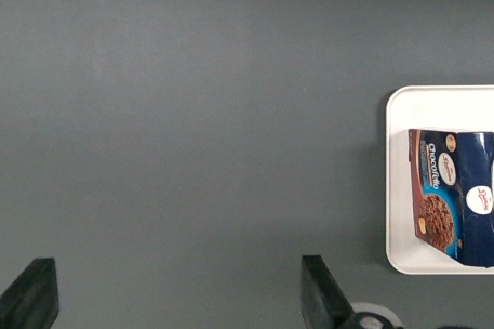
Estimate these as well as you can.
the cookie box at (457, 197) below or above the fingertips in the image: Above.
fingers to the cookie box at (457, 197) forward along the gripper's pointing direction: 0.173 m.
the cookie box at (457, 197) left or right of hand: Right.
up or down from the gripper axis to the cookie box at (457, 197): Down.
